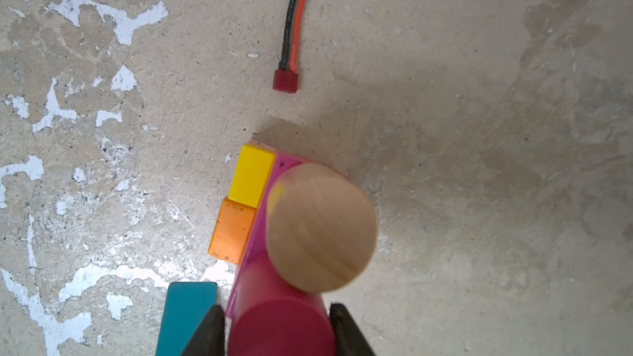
The way the tan cylinder must go, vertically in the frame, to land at the teal block seen at (192, 297) is down.
If the robot picked up the tan cylinder, it would carry it to the teal block seen at (192, 297) by moving it to the left in the frame.
With the teal block seen at (192, 297) as reference, camera depth of the tan cylinder: closer.
